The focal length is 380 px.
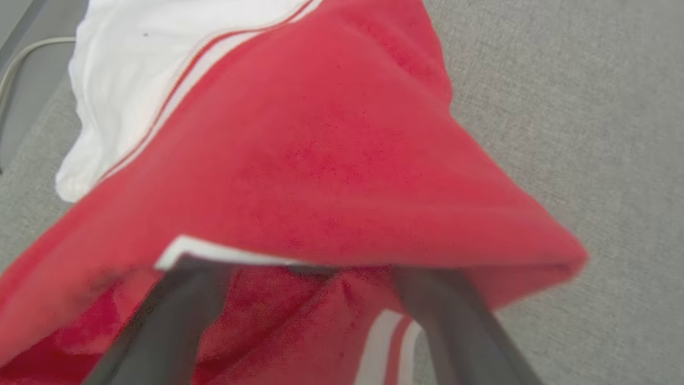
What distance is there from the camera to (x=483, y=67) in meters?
0.188

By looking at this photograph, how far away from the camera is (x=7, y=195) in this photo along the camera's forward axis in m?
0.161

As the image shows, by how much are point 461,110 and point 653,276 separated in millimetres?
118

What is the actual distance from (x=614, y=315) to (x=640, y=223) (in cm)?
4.6

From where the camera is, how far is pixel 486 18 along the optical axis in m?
0.196

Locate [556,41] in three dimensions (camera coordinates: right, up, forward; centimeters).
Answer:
(11.4, 8.1, 19.9)

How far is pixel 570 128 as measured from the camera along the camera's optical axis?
186 mm

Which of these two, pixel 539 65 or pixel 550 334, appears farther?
pixel 539 65

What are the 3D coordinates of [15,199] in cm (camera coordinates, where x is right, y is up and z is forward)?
(-14.9, -0.3, 16.0)

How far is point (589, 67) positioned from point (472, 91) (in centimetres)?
7.1

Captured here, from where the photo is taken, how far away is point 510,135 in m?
0.180

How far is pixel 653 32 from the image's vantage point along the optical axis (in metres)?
0.213

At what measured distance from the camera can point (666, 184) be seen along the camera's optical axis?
0.186 m

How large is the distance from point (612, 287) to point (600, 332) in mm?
21

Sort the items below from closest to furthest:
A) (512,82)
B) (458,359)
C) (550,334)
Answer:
(458,359)
(550,334)
(512,82)

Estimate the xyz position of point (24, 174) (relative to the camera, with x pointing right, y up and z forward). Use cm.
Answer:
(-14.7, 0.8, 16.3)

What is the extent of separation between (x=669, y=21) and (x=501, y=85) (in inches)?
5.16

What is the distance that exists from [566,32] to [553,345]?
161mm

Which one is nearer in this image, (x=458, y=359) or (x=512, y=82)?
(x=458, y=359)

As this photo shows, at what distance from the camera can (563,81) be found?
0.192 m

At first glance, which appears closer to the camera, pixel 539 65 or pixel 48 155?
pixel 48 155

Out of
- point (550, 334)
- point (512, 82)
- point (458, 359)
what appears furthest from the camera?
point (512, 82)

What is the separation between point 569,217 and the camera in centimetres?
17.5
